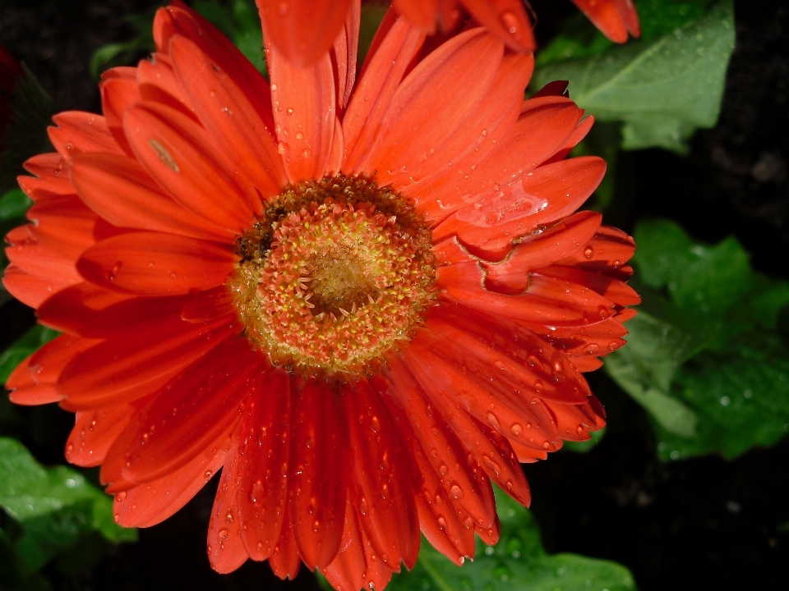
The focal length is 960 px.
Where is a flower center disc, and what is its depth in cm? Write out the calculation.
Pixel: (334, 276)
Opposite edges: (259, 346), (412, 207)
Span in pixels = √((412 − 259)² + (346 − 207)²) = 207 px
True span ≈ 3.3 cm
Depth = focal length × true span ÷ span in pixels = 960 × 3.3 ÷ 207 = 15.3 cm
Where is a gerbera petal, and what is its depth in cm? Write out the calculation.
Pixel: (264, 464)
Opposite edges: (257, 559), (270, 372)
Span in pixels = √((270 − 257)² + (559 − 372)²) = 187 px
True span ≈ 2.6 cm
Depth = focal length × true span ÷ span in pixels = 960 × 2.6 ÷ 187 = 13.3 cm
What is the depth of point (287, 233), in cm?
14.5
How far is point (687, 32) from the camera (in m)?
0.178
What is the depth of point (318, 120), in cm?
12.9
